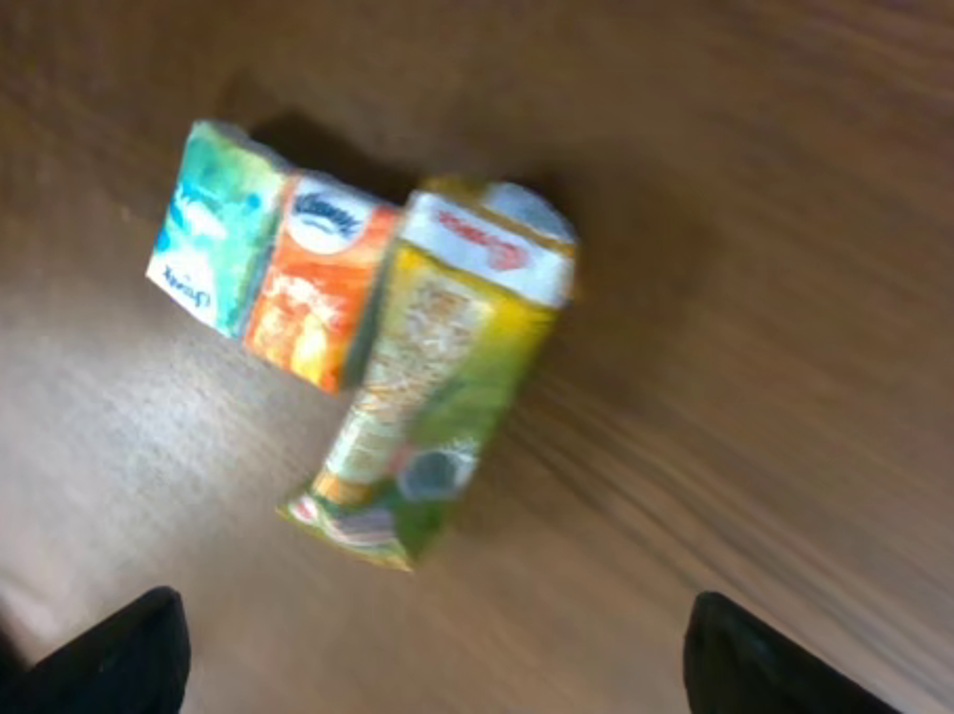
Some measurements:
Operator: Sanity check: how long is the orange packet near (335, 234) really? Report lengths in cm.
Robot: 7.4
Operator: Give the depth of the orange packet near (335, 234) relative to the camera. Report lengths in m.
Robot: 0.241
